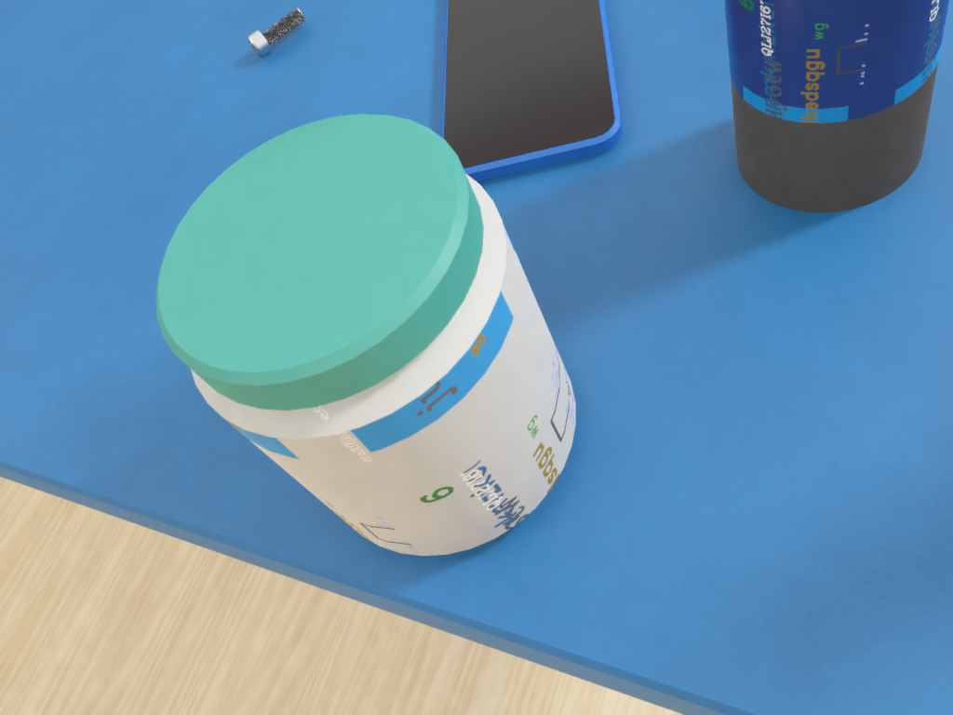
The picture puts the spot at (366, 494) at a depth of 20.9 centimetres.
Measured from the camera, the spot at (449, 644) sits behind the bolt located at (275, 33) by 71.8 centimetres.
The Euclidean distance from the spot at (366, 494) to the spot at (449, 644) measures 100.4 centimetres.
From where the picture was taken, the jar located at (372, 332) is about 16.8 centimetres away.
